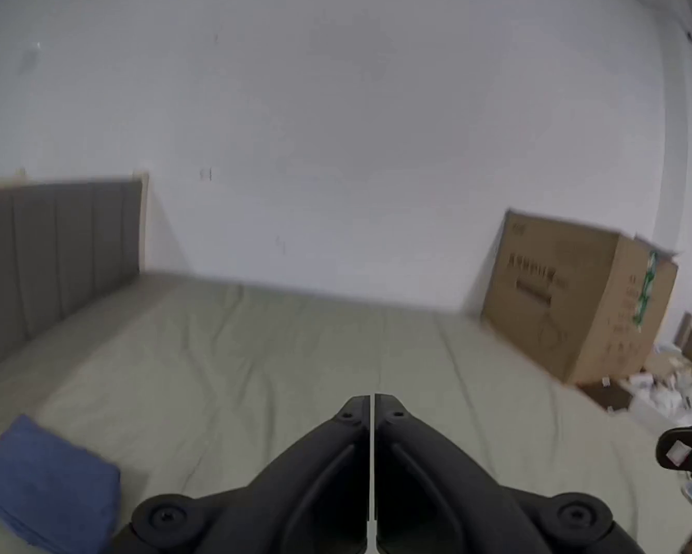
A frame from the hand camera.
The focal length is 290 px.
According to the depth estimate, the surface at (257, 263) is 112.7 cm from the camera.
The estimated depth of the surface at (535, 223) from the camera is 98.0 cm.
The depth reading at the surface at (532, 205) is 117.7 cm.
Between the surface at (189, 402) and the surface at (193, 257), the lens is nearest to the surface at (189, 402).
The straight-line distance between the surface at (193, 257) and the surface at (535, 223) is 136.1 cm.
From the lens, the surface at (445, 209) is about 114.4 cm away.
